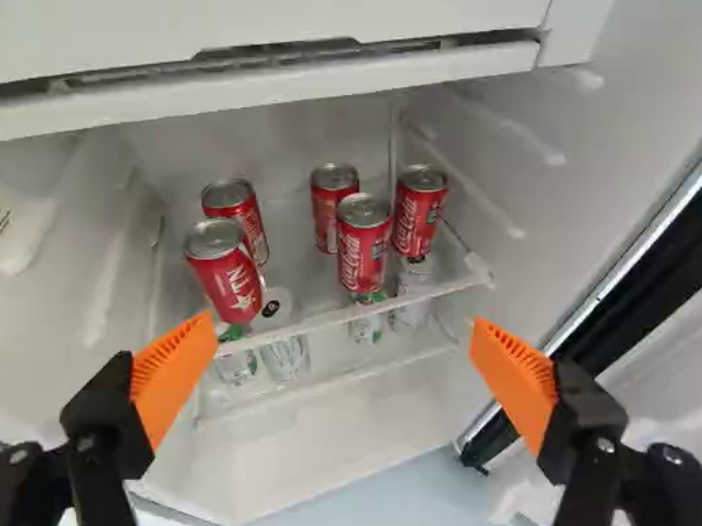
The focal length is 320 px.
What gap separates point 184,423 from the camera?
411 millimetres

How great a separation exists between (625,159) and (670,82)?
5.1 cm

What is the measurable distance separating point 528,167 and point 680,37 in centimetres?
13.6

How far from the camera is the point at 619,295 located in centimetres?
26.5

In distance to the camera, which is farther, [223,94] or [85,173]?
[85,173]

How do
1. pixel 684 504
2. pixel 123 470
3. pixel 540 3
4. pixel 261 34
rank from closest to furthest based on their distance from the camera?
pixel 684 504 → pixel 123 470 → pixel 261 34 → pixel 540 3

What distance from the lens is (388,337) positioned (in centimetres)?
52.6

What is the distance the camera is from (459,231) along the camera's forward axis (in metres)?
0.436

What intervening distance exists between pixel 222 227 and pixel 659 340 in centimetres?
37.3

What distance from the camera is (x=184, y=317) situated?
0.456 metres

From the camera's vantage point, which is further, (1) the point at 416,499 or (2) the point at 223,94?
(1) the point at 416,499

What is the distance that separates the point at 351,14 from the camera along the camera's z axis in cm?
15.8

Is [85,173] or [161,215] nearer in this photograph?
[85,173]

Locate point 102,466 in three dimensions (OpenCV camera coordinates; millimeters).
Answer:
(-74, 61, 96)

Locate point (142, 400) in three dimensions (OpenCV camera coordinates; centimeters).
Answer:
(-7.6, 5.0, 11.8)

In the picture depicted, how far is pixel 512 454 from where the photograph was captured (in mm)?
499

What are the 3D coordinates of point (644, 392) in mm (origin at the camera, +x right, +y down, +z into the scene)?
(234, 103, 263)

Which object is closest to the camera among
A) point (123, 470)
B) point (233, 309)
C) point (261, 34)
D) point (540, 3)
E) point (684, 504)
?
point (684, 504)

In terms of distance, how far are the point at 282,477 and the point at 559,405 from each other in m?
0.590

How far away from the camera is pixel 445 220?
0.462m

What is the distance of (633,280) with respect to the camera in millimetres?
253

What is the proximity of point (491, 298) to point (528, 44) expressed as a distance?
28.0 centimetres

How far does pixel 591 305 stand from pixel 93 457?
1.160 feet
